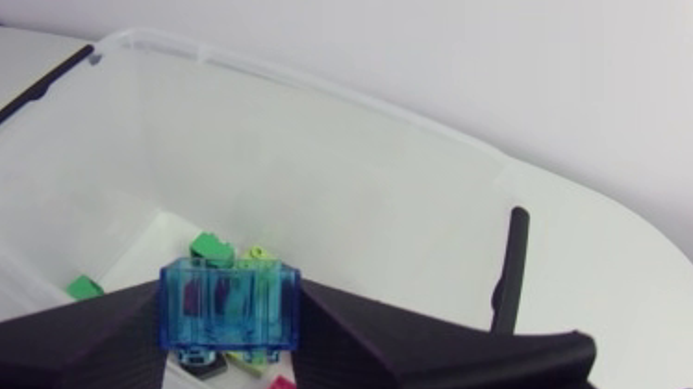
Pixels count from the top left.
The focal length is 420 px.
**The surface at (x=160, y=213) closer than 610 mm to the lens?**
yes

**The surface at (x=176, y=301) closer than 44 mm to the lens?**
no

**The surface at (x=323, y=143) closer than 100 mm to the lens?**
no

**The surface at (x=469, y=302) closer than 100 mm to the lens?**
no

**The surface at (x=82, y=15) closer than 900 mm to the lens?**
yes

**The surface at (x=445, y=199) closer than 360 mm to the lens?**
yes

